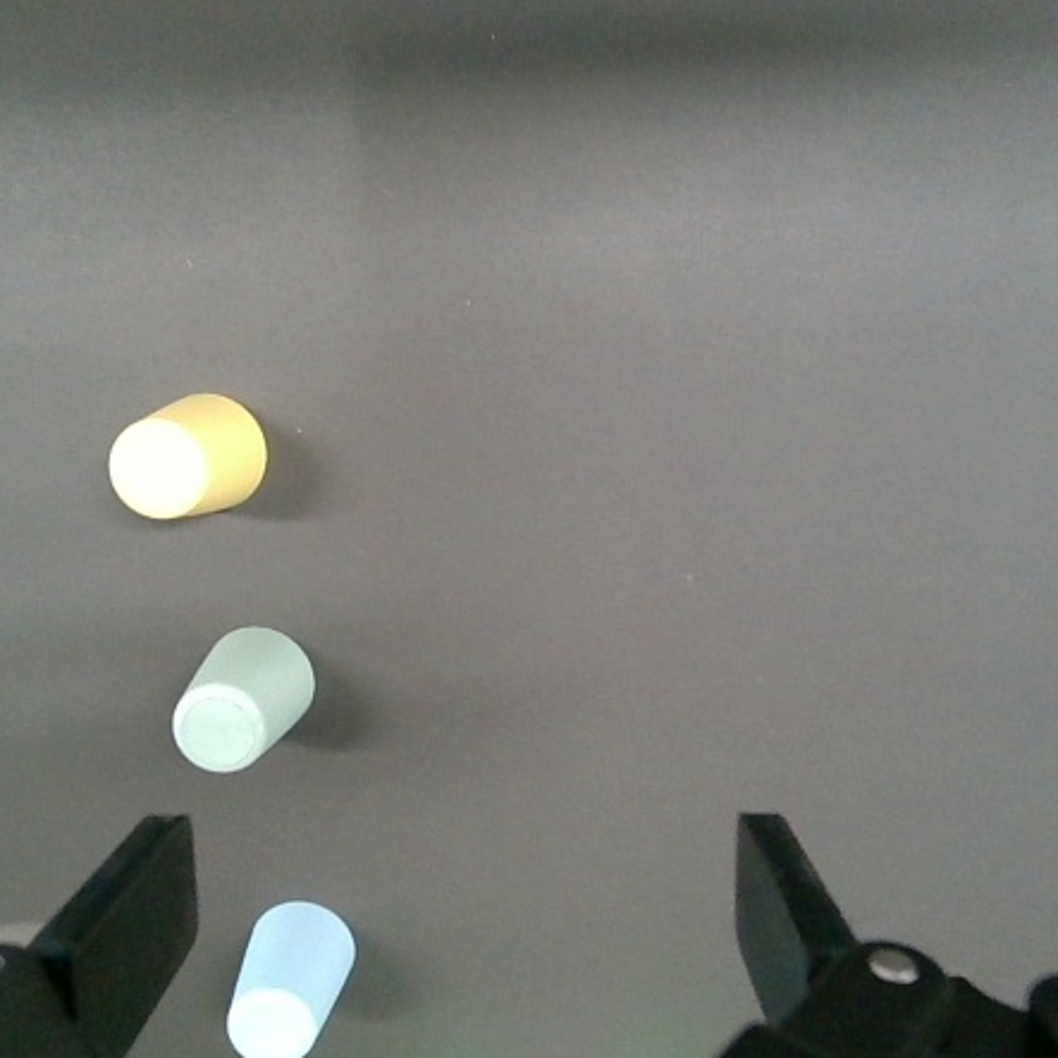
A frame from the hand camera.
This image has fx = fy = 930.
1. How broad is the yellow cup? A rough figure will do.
It's about 66 mm across.
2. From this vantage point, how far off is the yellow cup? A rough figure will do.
It's 517 mm away.
